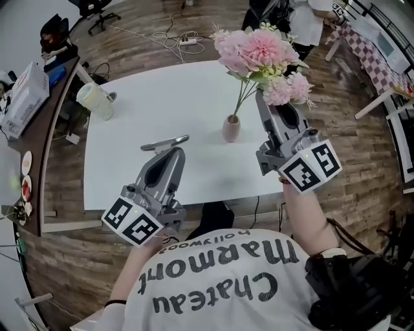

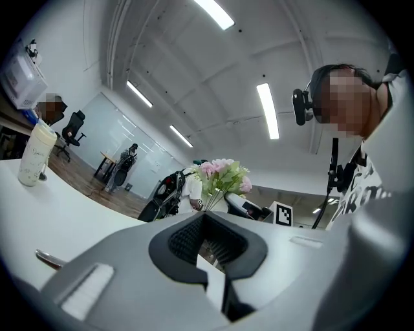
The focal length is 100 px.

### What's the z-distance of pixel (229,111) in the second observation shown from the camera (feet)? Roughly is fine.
9

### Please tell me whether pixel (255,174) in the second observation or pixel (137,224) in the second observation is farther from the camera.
pixel (255,174) in the second observation

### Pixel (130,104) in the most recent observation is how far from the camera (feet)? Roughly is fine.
10

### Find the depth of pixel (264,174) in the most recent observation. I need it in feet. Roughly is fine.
9

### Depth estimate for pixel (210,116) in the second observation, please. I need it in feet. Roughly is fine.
11

